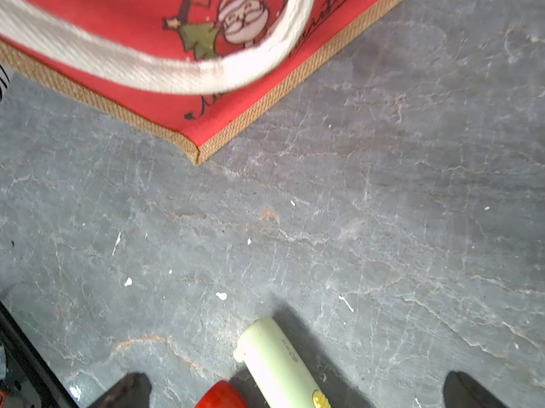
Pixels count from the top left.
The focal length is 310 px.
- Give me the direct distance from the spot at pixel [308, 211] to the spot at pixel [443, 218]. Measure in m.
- approx. 0.107 m
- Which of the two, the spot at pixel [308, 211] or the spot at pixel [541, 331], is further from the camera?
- the spot at pixel [308, 211]
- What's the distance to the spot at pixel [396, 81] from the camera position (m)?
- approx. 0.251 m
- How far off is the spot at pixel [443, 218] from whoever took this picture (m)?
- approx. 0.219 m
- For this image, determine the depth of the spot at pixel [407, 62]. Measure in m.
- approx. 0.250 m
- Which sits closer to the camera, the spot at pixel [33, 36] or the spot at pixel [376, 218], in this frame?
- the spot at pixel [33, 36]
